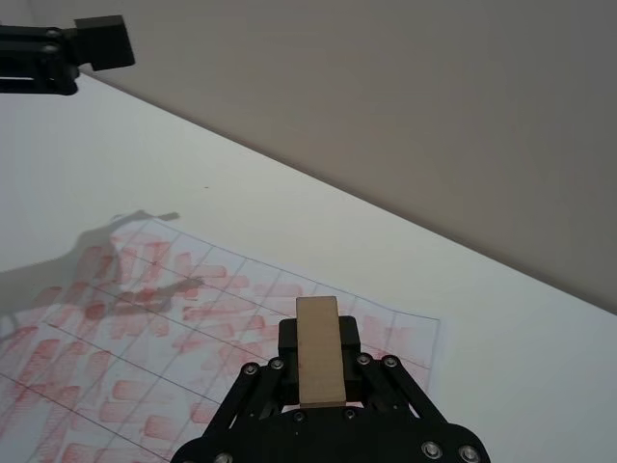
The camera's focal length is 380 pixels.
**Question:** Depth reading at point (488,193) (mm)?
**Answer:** 325

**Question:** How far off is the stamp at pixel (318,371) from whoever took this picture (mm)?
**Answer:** 137

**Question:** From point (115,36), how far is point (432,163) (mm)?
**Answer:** 258

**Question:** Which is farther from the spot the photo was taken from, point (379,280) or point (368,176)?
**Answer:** point (368,176)

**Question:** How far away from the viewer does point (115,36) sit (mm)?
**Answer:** 172

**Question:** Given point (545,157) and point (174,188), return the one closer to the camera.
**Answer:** point (545,157)

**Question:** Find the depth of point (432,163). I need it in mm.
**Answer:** 335

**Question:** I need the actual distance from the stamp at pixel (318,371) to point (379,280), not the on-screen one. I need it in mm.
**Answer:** 183

